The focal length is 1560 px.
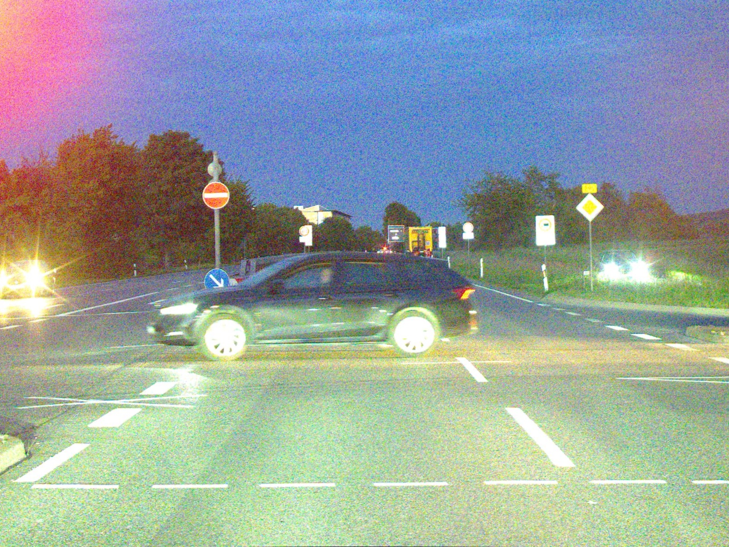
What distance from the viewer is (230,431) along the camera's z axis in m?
13.0

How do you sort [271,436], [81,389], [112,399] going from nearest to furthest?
[271,436] → [112,399] → [81,389]

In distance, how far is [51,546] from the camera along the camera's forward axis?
8.00 m

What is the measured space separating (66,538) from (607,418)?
6.95 metres

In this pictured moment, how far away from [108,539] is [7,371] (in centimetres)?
1232

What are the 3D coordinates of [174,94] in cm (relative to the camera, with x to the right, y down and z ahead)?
(-422, -396, 3471)

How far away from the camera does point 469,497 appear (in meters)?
9.58

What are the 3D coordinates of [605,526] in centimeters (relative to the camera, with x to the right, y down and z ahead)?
(132, 137, 854)

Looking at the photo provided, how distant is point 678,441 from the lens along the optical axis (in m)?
12.5

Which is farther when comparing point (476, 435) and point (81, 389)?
point (81, 389)

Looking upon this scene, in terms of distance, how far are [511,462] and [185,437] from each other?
114 inches

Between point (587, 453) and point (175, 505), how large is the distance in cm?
363

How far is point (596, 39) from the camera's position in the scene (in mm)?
45193

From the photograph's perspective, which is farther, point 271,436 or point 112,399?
point 112,399

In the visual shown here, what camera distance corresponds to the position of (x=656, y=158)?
45.5m

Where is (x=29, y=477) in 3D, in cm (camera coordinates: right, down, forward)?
(-223, 135, 1037)

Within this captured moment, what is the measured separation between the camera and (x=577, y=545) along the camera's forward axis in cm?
806

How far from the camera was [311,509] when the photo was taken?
914cm

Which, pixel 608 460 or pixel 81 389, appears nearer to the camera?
pixel 608 460

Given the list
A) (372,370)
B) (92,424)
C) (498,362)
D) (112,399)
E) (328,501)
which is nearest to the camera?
(328,501)

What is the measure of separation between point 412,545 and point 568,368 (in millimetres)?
12200

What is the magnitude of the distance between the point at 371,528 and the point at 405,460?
2722 millimetres

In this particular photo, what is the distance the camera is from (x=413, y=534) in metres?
8.31
